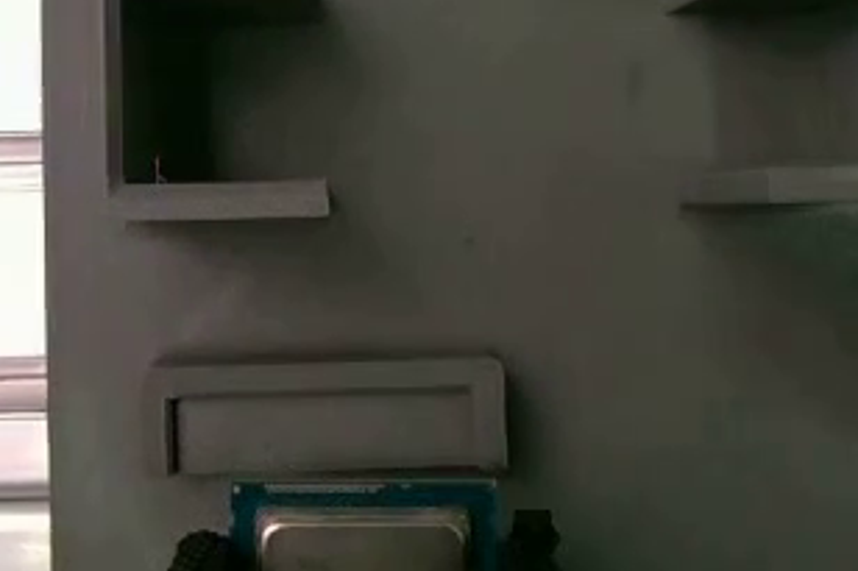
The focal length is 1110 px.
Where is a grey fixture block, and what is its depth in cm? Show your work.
Location: (296, 416)
Endpoints: (149, 418), (502, 413)
Apparent size = √((502 − 149)² + (418 − 413)²) = 353 px
Actual size ≈ 5.7 cm
Depth = focal length × actual size ÷ apparent size = 1110 × 5.7 ÷ 353 = 17.9 cm
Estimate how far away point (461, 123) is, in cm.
19.2
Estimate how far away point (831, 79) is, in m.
0.186
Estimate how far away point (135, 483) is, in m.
0.188
